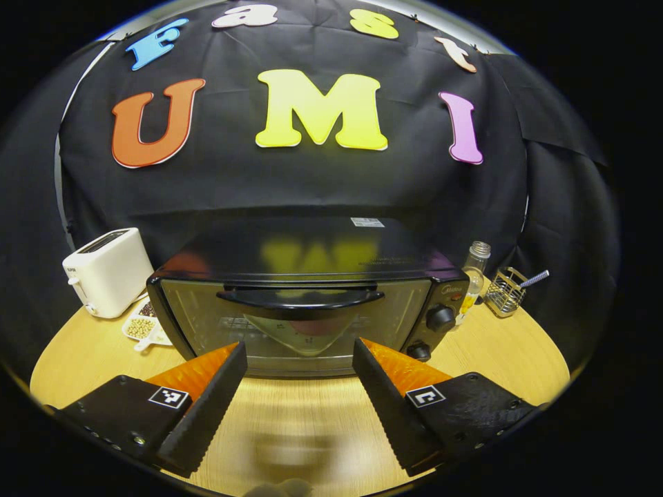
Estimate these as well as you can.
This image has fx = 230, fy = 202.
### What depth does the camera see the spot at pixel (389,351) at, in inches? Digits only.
4.8

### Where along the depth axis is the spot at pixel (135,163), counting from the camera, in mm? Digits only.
356

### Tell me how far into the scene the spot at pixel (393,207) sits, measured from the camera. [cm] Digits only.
55.7

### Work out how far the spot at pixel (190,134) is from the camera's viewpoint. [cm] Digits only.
38.5

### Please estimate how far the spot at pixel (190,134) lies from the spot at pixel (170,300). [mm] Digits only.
474

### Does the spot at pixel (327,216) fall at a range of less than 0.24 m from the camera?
no

